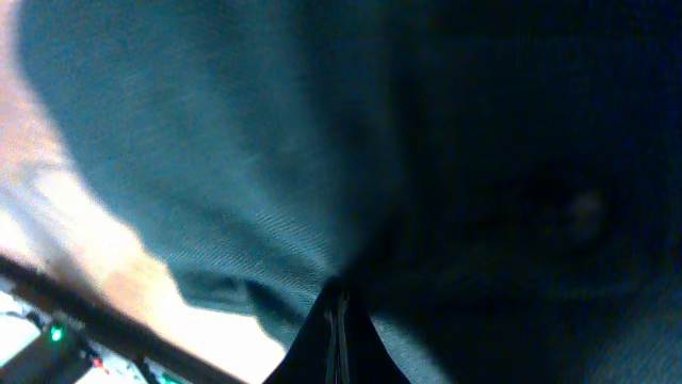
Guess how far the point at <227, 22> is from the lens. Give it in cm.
around 12.0 cm

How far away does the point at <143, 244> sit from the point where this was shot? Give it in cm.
around 23.0 cm

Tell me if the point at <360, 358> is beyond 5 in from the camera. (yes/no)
no

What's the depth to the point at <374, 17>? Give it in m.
around 0.101 m

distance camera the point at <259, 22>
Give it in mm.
around 115 mm

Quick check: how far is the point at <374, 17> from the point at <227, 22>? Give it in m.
around 0.053 m

